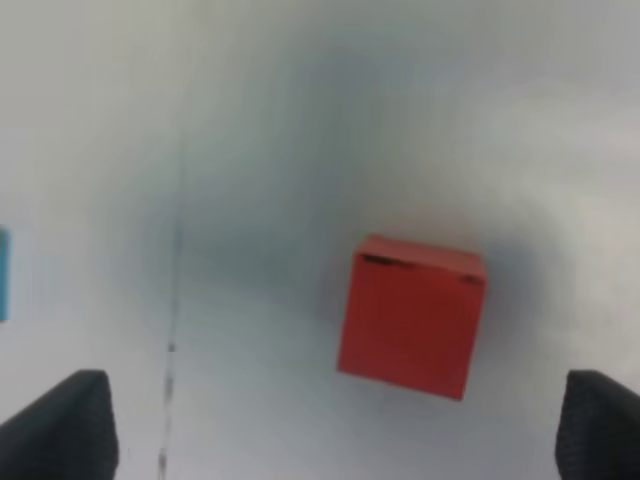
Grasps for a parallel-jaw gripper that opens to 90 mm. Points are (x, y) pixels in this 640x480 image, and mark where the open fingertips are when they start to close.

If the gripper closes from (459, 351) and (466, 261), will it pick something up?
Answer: No

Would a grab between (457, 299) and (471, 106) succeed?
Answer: No

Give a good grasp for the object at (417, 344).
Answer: [[328, 282], [501, 316]]

